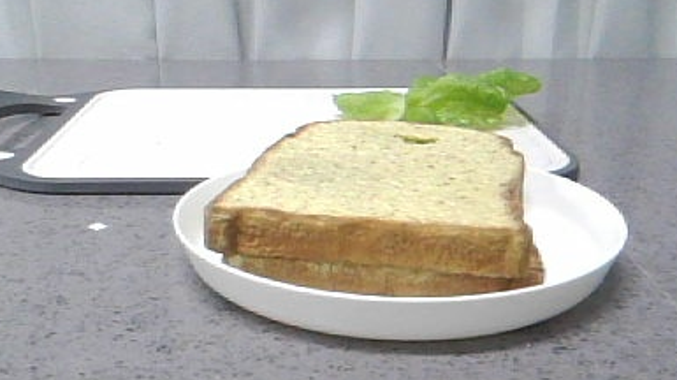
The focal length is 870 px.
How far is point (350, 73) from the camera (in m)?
0.857
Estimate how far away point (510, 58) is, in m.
0.856
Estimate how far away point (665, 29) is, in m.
0.872
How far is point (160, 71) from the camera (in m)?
0.848
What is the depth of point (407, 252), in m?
0.297
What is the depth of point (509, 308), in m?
0.284
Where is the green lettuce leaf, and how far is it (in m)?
(475, 95), 0.542 m
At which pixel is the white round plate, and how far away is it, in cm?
(579, 234), 37.4 cm
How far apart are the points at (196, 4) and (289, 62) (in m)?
0.104
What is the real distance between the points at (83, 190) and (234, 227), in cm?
16.5
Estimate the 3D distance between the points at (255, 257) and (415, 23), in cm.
58.8
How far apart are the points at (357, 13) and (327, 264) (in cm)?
59.3
